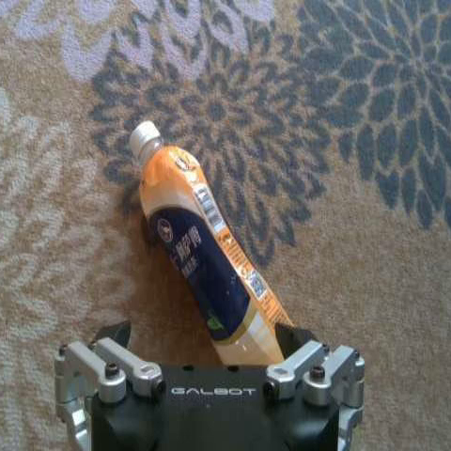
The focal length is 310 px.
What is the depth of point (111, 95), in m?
0.339
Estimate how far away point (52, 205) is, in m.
0.300
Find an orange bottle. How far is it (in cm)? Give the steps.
Pixel: (209, 272)
Edges: (173, 264), (229, 231)
Size in the image = √((229 − 173)² + (264 − 231)²) = 65 px
Real size ≈ 5.4 cm
Distance = focal length × real size / size in the image = 310 × 5.4 / 65 = 25.8 cm
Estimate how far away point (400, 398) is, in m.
0.307
